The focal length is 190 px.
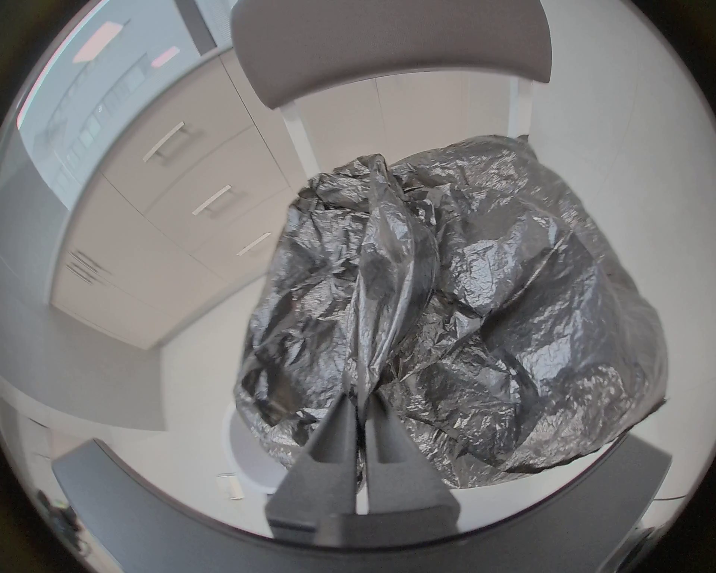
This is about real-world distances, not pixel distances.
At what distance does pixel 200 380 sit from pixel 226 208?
0.787m

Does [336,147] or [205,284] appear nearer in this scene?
[336,147]

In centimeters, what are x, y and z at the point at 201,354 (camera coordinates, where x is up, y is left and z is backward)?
(-33.8, 77.5, -76.7)

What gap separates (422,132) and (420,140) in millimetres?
32

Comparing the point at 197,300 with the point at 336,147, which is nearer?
the point at 336,147

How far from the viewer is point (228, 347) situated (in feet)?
2.432

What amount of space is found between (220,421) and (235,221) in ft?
2.576

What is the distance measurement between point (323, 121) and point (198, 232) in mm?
540

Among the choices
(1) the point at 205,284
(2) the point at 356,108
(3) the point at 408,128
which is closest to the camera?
(2) the point at 356,108

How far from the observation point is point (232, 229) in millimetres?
588

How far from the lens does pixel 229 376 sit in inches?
26.49

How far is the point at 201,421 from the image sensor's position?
1.976 ft

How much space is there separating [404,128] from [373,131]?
129 millimetres

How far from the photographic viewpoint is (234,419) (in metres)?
0.361

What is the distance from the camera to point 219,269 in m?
0.677

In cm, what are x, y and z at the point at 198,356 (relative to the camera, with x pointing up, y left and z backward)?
(-35.1, 79.1, -76.4)

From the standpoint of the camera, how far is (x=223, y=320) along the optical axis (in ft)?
2.691

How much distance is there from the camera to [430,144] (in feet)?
2.130

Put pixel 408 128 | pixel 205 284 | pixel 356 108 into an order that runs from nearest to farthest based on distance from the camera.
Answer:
pixel 356 108 < pixel 408 128 < pixel 205 284

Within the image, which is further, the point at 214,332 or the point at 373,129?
the point at 214,332

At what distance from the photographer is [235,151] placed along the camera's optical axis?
16.38 inches

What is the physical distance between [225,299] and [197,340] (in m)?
0.275

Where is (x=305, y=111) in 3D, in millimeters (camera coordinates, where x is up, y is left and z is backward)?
(487, 144, -416)
